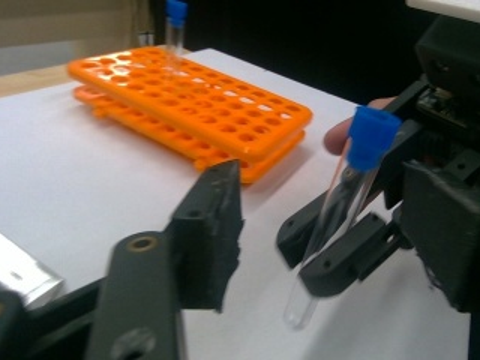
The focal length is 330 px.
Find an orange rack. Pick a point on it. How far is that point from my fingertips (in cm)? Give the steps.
Where the fingertips would meet: at (318, 185), depth ≈ 11.2 cm
Orange rack: at (206, 114), depth ≈ 30.8 cm
Forward = object depth - fingertip depth = 30.8 - 11.2 = 19.6 cm
Right of the fingertips ≈ -8.8 cm
Down from the fingertips ≈ -6.4 cm
Straight-line distance = √(forward² + right² + down²) = √(19.6² + (-8.8)² + (-6.4)²) = 22.4 cm
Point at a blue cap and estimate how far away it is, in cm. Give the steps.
Location: (377, 123)
Edges: (360, 170), (381, 109)
Size in the image = √((381 - 360)² + (170 - 109)²) = 65 px
Actual size ≈ 2.2 cm
Distance from the camera = focal length × actual size / size in the image = 330 × 2.2 / 65 = 11.2 cm
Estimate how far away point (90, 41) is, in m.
1.543
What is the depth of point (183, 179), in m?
0.303
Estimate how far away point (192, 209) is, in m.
0.077
